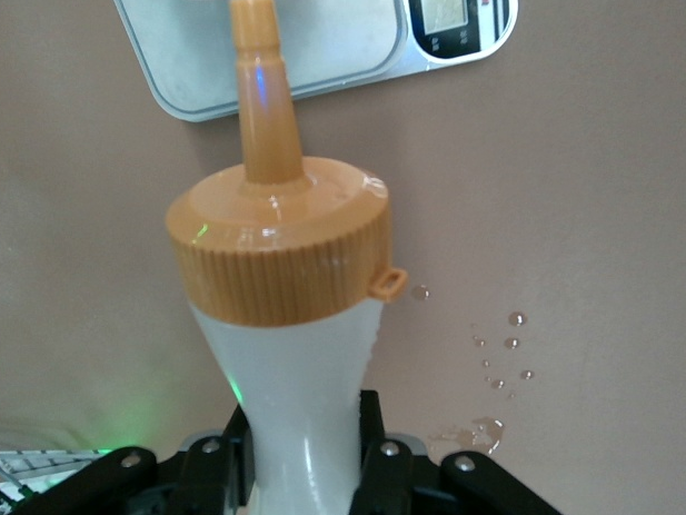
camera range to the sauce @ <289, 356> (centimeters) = 10.2
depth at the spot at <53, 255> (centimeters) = 36.4
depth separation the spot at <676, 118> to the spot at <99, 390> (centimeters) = 20.7
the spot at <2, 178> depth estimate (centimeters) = 33.2
